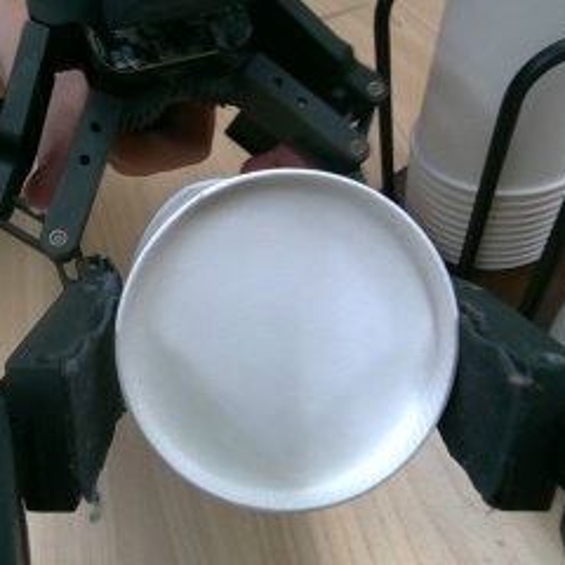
Seen from the camera, the paper cup at [288, 311] lies at a depth of 8.4 cm.
Side to side, the width of the paper cup at [288, 311] is about 5.5 cm.
